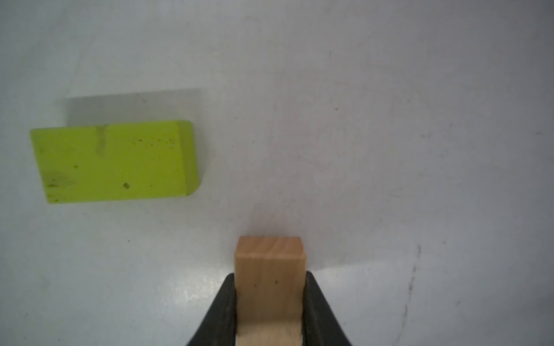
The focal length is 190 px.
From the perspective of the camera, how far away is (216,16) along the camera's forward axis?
0.079 metres

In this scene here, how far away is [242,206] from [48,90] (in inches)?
3.80

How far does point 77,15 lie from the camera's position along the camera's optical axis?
3.10 inches

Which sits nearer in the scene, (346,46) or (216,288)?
(346,46)

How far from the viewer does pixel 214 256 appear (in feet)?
0.329

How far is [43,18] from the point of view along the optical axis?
79mm

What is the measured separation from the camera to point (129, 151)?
77 millimetres

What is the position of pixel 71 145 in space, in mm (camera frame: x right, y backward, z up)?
(-78, -76, 10)

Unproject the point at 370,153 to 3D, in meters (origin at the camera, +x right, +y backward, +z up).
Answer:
(0.047, -0.091, 0.008)

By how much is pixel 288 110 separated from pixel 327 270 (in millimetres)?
79

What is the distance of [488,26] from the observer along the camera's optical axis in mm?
81

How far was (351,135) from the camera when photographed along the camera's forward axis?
0.089 m

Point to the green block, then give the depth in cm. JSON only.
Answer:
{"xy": [113, 161], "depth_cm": 7.8}

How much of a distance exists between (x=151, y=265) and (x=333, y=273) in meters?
0.096

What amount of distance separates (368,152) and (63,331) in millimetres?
185

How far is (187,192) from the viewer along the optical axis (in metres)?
0.080

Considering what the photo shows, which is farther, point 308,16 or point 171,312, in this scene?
point 171,312

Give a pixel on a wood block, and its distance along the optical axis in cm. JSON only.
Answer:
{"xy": [270, 287], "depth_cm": 8.0}
